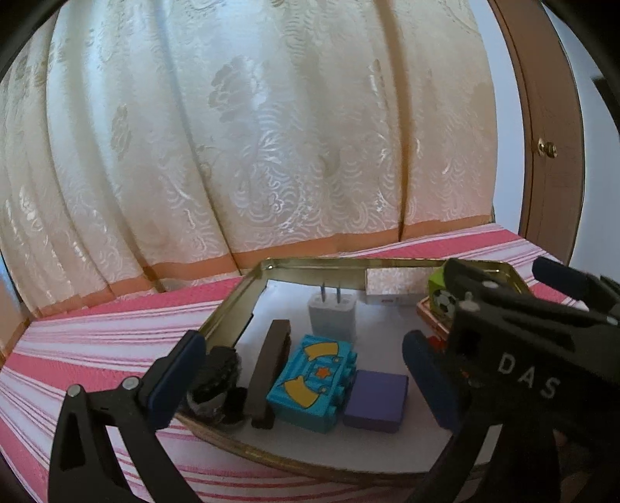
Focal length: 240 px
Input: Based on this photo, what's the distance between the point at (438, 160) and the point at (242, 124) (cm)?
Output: Straight line: 29.5 cm.
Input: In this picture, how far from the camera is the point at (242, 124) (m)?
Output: Roughly 0.252 m.
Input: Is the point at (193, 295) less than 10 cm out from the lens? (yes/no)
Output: No.
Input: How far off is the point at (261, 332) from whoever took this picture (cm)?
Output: I'd estimate 22.9 cm.
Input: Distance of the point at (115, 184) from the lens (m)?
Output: 0.277 m from the camera.
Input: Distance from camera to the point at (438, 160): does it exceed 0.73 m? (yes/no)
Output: No.
